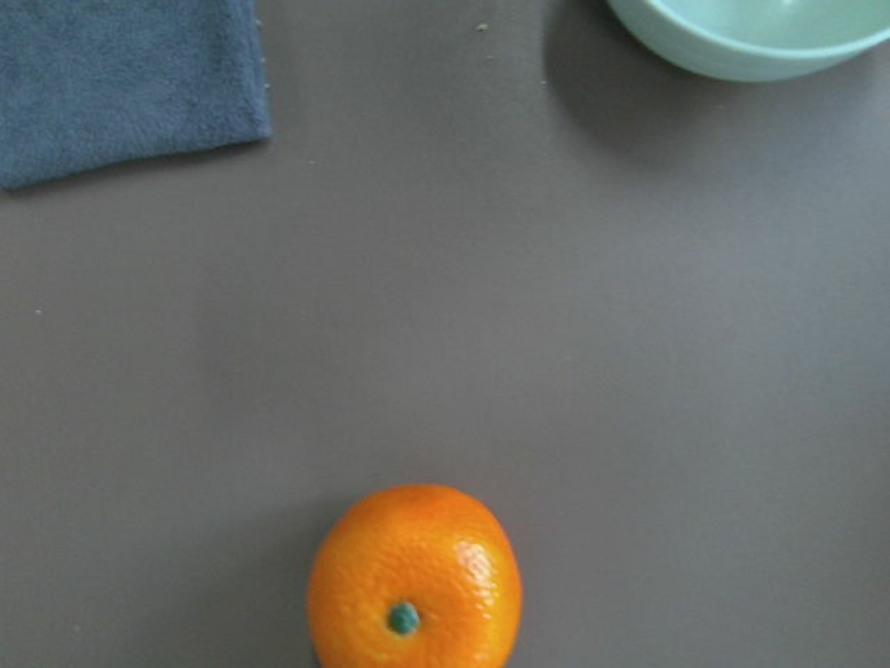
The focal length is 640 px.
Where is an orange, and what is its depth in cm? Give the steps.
Location: (413, 583)
Opposite edges: (310, 576), (519, 576)
Size in the image = 519 − 310 = 209 px
Real size ≈ 6.9 cm
Depth = focal length × real size ÷ size in the image = 640 × 6.9 ÷ 209 = 21.1 cm
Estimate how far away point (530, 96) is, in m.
0.271
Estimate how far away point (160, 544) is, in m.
0.254
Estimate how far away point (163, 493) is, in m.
0.257
